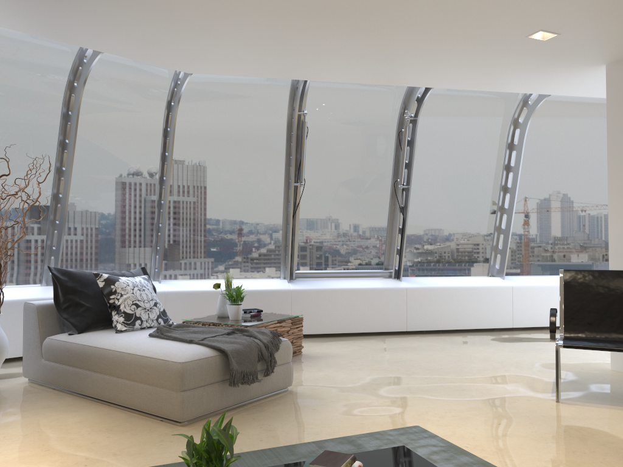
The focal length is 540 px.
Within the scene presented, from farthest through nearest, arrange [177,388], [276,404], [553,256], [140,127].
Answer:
[553,256], [140,127], [276,404], [177,388]

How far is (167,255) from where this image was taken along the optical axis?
697cm

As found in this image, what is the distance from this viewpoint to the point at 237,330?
425 cm

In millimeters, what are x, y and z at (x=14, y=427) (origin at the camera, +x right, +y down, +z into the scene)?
(-1901, 1242, 3458)

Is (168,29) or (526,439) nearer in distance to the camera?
(526,439)

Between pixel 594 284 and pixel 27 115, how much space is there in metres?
5.65

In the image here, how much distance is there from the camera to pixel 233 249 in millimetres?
7107

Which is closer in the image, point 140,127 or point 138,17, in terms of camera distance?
point 138,17

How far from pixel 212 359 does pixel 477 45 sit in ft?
11.2

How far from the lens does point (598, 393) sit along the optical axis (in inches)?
168

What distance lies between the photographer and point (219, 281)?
6.92 metres

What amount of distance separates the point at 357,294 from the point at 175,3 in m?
4.27

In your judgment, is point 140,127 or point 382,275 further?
point 382,275

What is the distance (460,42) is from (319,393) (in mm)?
3152

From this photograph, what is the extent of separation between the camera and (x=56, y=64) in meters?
5.45

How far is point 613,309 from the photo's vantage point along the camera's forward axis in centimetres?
448

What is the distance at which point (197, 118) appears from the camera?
6597 millimetres

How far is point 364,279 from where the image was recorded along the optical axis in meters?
7.32

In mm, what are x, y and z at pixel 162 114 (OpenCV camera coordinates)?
(-1782, -1432, 6463)

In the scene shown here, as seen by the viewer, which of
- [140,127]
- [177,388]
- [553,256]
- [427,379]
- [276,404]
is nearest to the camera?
[177,388]

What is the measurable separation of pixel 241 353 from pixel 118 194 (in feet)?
11.2

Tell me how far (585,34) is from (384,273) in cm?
389

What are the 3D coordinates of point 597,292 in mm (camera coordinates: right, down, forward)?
(2432, 505, 4594)
